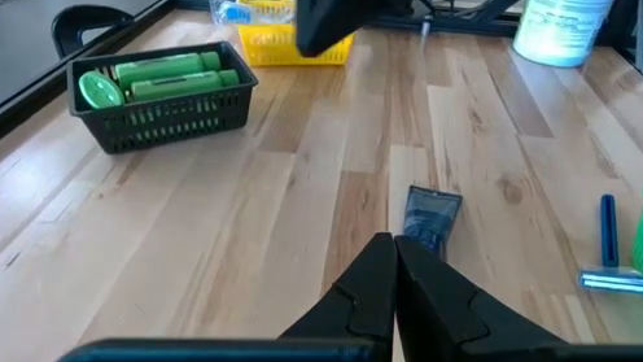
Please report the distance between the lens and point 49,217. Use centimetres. approximately 33.3 centimetres
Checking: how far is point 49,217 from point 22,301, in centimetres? approximately 7.9 centimetres
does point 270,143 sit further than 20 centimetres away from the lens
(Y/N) Y
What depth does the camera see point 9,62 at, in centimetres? approximately 257.1 centimetres
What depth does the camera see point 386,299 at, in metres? approximately 0.069 metres
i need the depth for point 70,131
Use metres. approximately 0.425 metres
